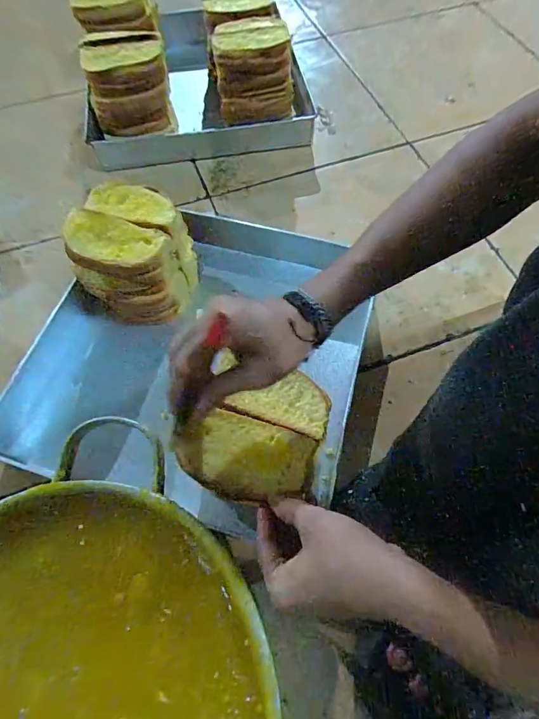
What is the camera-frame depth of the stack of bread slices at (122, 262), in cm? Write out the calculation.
Edge pixels: (130, 184), (130, 323)
Physical span across the view ~ 19.2 cm
Span in pixels = 323 - 184 = 139 px
Focal length ~ 410 px
Distance = focal length * physical span / span in pixels = 410 * 19.2 / 139 = 56.6 cm
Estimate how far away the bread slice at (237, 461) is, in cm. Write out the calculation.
Edge pixels: (173, 437), (310, 480)
Physical span across the view ~ 13.5 cm
Span in pixels = sqrt((310 - 173)**2 + (480 - 437)**2) = 144 px
Distance = focal length * physical span / span in pixels = 410 * 13.5 / 144 = 38.4 cm
